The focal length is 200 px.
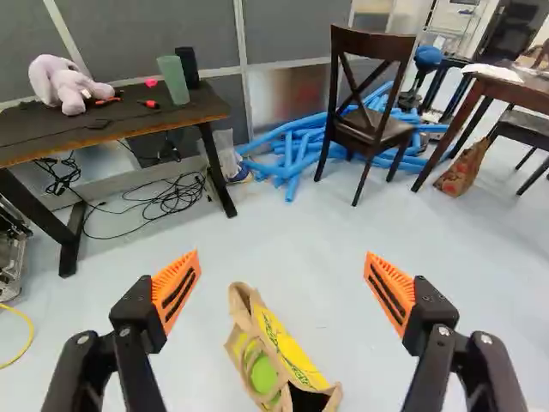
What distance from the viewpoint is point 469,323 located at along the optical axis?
0.910 metres

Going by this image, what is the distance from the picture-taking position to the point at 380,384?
0.761 metres

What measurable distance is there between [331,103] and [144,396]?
4.381 ft

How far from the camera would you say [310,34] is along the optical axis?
1328mm

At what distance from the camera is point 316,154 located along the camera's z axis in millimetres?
1615

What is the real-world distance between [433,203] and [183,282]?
5.740 feet

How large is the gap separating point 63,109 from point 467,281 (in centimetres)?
201.8

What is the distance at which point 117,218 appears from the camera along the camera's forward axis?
130.3cm

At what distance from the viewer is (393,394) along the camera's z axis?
0.739 meters

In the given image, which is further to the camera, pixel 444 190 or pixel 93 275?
pixel 444 190

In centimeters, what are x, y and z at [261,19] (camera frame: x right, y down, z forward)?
(-12.6, -112.2, 116.1)

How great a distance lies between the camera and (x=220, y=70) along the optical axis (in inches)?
48.89

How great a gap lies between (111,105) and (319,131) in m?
1.402

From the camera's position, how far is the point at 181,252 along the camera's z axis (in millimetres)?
1141

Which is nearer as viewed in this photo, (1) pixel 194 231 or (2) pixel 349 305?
(2) pixel 349 305

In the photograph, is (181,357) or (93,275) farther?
(93,275)

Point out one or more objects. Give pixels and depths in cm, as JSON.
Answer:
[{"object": "pinkish plush toy", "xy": [68, 84], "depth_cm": 80.9}, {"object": "dark wooden chair", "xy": [371, 130], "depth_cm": 105.6}, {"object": "floor", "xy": [317, 249], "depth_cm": 117.2}, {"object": "bag", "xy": [308, 365], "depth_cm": 69.9}, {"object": "green cup", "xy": [173, 81], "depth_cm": 84.6}, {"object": "tabletop", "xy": [138, 128], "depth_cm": 75.5}]

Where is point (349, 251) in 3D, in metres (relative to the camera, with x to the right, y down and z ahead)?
(0.377, 0.212, 1.163)
